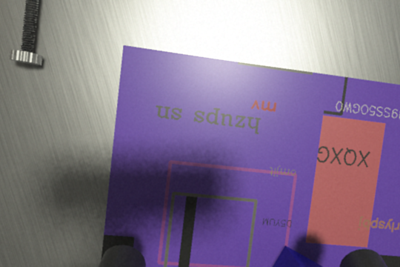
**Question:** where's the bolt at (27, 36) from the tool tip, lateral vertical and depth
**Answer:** 3.5in left, 2.5in up and 2.4in forward, gripper frame.

